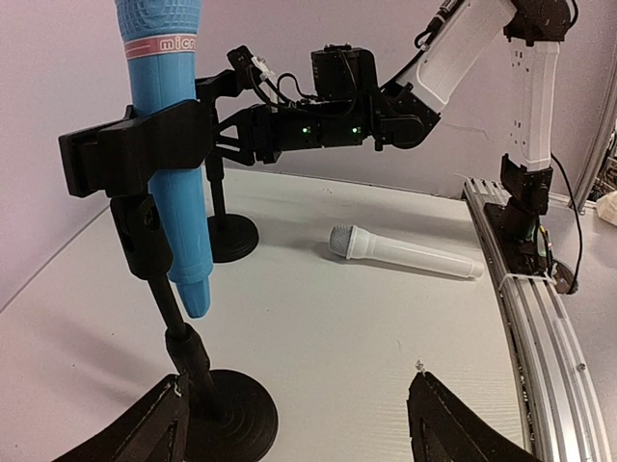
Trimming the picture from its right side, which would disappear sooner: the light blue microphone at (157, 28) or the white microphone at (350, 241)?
the white microphone

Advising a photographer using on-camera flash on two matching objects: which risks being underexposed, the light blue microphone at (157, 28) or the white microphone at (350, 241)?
the white microphone

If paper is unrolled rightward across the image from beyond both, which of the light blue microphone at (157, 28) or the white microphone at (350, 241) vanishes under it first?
the light blue microphone

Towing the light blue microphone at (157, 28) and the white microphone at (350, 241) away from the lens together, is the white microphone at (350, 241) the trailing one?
no

